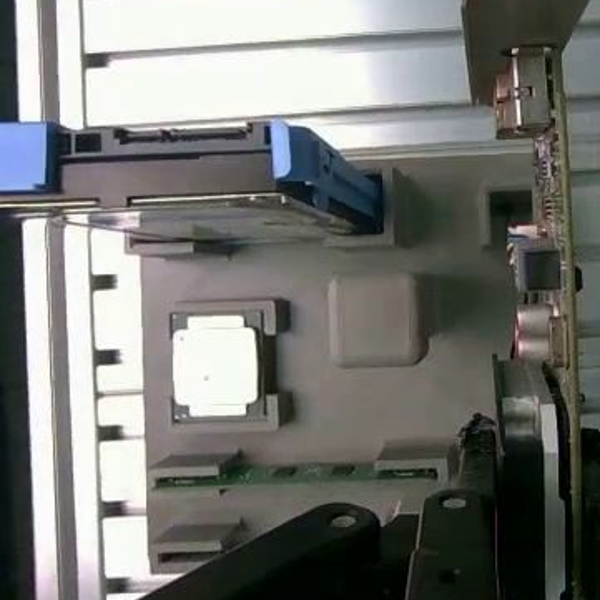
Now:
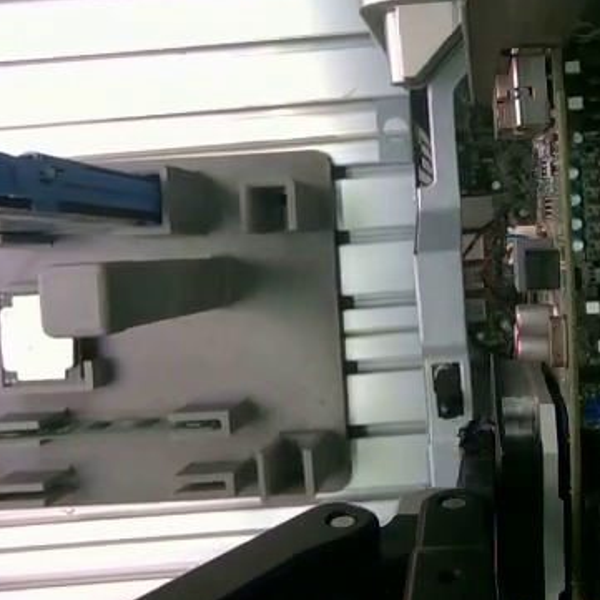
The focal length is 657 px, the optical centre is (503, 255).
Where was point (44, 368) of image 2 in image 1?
[219, 402]
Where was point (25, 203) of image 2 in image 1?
[310, 194]
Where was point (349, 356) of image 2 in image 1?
hidden
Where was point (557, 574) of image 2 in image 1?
moved
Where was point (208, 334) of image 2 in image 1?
[410, 366]
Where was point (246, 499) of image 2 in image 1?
hidden
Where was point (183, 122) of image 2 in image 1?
[384, 119]
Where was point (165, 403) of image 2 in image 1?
[356, 446]
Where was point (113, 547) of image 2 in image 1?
out of view
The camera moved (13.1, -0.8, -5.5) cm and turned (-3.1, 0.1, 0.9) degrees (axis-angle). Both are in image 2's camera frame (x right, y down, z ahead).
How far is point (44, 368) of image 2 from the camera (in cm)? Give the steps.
In image 1: (219, 402)
Lens distortion: too large to triangulate
Estimated depth ≈ 38.0 cm
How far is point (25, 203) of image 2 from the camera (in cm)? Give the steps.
In image 1: (310, 194)
Lens distortion: too large to triangulate
Estimated depth ≈ 26.1 cm
